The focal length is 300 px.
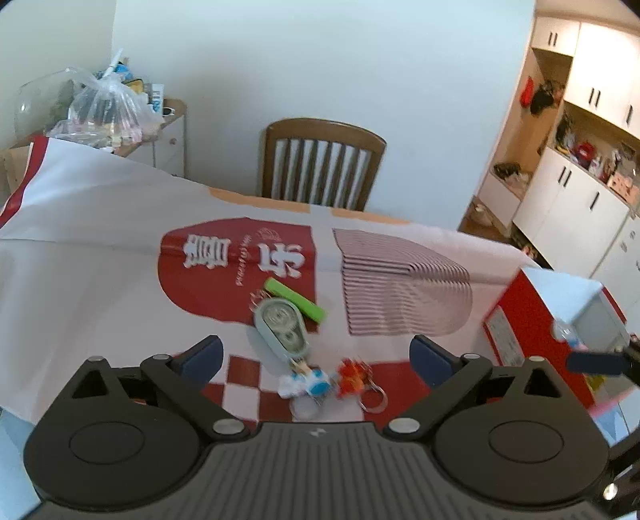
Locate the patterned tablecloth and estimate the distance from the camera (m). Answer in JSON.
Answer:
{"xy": [100, 240], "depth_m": 0.365}

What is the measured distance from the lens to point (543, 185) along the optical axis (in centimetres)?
191.5

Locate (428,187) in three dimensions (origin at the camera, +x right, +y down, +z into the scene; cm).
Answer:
(49.9, -35.7, 124.6)

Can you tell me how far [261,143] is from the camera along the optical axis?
1.076m

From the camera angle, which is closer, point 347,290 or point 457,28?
point 347,290

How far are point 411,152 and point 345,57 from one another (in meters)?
0.475

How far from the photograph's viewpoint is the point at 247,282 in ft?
1.210

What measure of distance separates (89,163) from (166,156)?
0.436m

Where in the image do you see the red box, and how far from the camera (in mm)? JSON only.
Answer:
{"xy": [528, 320], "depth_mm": 300}

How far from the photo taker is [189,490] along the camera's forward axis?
39 millimetres

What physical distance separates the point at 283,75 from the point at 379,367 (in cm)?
101.3

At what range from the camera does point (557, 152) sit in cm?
173.2

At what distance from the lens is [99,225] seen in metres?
0.388

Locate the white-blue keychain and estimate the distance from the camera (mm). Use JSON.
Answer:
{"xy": [306, 382], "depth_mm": 261}

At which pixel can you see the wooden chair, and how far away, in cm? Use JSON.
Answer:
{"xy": [324, 164], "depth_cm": 113.9}

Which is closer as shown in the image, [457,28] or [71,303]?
[71,303]

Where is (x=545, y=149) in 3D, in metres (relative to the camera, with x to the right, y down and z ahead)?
(1.945, -1.005, 1.845)

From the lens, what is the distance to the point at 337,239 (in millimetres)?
477

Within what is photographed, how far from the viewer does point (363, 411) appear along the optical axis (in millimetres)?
269

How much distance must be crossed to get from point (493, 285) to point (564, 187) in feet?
6.996

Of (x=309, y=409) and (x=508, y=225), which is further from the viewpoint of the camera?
(x=508, y=225)
